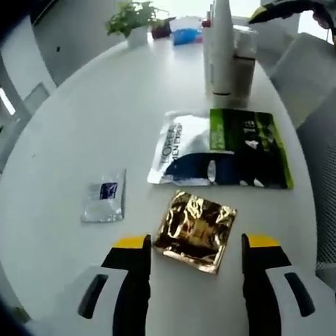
- Between the green-and-white pouch at 222,148 and the crinkled gold foil sachet at 195,231, which is further from where the shot was taken? Tell me briefly.
- The green-and-white pouch is the more distant one.
- Depth of the round white desk at 78,112 from the viewer? Tell me briefly.
- Looks like 0.304 metres.
- Which of these is closer to the viewer: the surface at 156,50 or the surface at 248,185? Tell me briefly.
- Closer: the surface at 248,185
- Need depth of the surface at 146,116 from the camera. Tell me briefly.
- Depth: 0.220 metres.
- Tell me the distance between the camera and the surface at 199,135. Tell me briefly.
- 0.172 metres or so.
